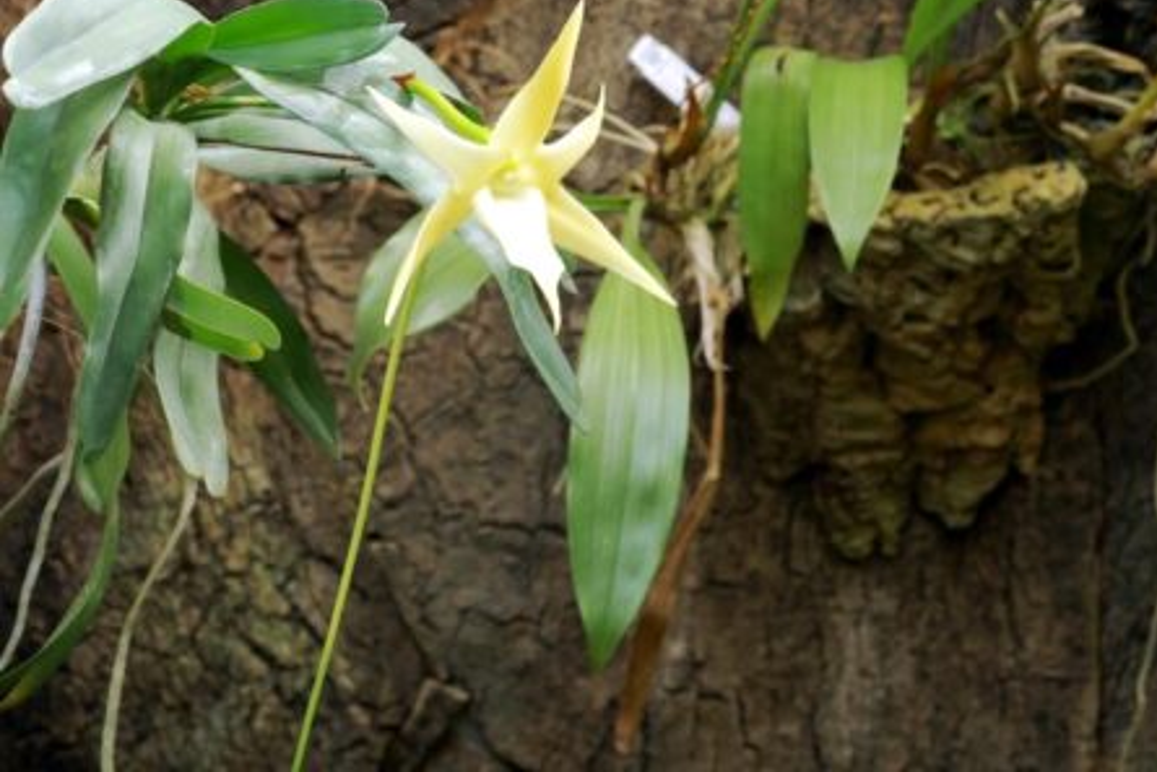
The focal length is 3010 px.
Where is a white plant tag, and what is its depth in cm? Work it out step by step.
Location: (674, 79)
Edges: (635, 45), (737, 126)
Size in the image = sqrt((737 - 635)^2 + (126 - 45)^2) = 130 px
Physical size: about 6.8 cm
Distance from the camera = focal length * physical size / size in the image = 3010 * 6.8 / 130 = 157.4 cm
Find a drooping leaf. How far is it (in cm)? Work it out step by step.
Location: (625, 456)
Edges: (604, 664), (640, 248)
Size in the image = sqrt((640 - 604)^2 + (664 - 248)^2) = 418 px
Physical size: about 18.2 cm
Distance from the camera = focal length * physical size / size in the image = 3010 * 18.2 / 418 = 131.1 cm
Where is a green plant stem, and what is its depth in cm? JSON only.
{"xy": [1150, 94], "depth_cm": 143.3}
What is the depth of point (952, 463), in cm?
154.4
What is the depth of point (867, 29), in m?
1.61
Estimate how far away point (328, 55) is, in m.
1.13
